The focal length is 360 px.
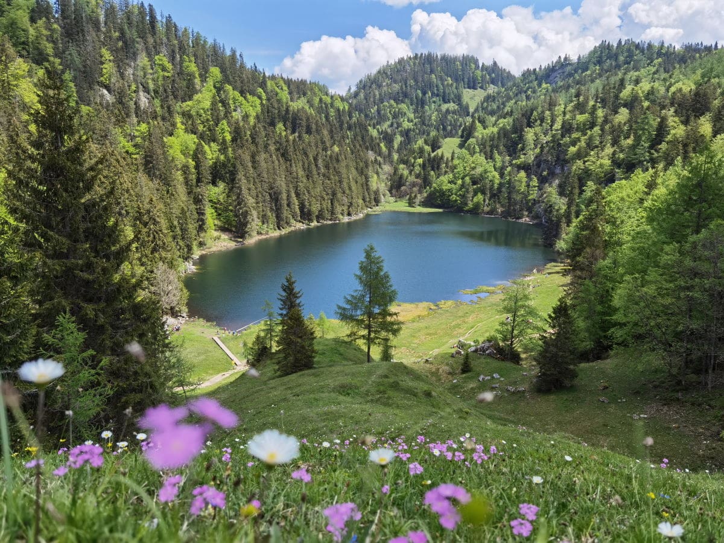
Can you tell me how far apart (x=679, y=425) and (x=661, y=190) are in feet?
93.2

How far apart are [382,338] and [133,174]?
180 feet

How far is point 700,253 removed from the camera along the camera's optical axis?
19328mm

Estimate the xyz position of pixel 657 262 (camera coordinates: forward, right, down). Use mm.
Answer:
(26109, 21252, -672)

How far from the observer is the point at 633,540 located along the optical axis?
5.73 feet

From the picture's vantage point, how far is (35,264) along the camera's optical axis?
13.8 metres

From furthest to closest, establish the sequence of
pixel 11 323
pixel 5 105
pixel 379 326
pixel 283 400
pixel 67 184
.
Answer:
pixel 5 105 → pixel 379 326 → pixel 283 400 → pixel 67 184 → pixel 11 323

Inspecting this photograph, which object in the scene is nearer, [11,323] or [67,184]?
[11,323]

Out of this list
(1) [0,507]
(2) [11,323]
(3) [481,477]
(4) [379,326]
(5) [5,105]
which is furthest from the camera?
(5) [5,105]

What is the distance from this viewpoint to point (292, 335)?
30.2 m

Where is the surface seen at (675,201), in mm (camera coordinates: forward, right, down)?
(25844, 22280, -4953)

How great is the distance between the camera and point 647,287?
2223 centimetres

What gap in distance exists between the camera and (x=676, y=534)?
52.3 inches

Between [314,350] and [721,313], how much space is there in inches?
1051

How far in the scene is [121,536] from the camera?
1.03 m

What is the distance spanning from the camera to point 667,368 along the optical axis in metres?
24.0

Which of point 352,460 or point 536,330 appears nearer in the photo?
point 352,460

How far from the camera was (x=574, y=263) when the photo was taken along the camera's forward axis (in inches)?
1829

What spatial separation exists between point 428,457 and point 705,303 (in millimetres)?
23459

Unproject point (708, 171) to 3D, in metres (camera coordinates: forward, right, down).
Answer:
(24.36, 23.18, -6.73)

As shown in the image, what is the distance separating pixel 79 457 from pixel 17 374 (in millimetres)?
12927

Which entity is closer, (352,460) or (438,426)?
(352,460)

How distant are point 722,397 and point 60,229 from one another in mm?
32330
